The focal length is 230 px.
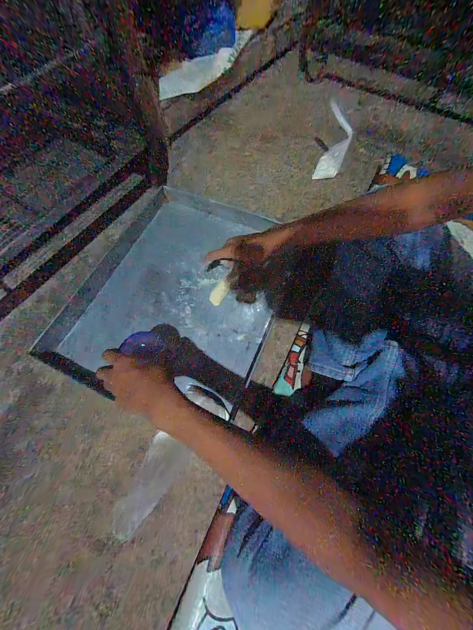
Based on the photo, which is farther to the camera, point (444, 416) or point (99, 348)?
point (99, 348)

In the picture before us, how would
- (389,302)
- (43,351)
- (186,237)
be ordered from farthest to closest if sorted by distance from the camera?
1. (186,237)
2. (43,351)
3. (389,302)

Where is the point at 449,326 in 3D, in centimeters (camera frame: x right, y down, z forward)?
(33.0, 1.7, 35.4)

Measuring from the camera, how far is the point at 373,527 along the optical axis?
0.256 m

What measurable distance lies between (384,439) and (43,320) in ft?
2.157

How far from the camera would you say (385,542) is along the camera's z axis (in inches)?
9.51

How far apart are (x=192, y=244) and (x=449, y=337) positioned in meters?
0.534

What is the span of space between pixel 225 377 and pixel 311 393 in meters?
0.170

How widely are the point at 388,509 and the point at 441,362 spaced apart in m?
0.224

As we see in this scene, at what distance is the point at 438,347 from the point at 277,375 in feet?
0.877

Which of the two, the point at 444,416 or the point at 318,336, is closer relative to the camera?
the point at 444,416

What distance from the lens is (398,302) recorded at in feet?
1.298

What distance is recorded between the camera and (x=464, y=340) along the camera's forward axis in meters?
0.340

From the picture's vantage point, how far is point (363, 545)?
0.797 ft

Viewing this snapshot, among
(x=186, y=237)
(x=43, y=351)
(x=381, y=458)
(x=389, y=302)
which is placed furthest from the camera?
(x=186, y=237)

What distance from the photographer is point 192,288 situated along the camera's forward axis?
548 mm

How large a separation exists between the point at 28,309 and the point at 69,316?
0.234ft

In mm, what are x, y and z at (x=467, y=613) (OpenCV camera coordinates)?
(191, 246, 188)

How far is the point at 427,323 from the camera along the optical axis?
0.372 metres

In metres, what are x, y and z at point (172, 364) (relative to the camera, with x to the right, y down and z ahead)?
(-0.133, 0.104, 0.474)

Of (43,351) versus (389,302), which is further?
(43,351)

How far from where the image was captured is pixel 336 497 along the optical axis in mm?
291

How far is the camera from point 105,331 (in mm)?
512
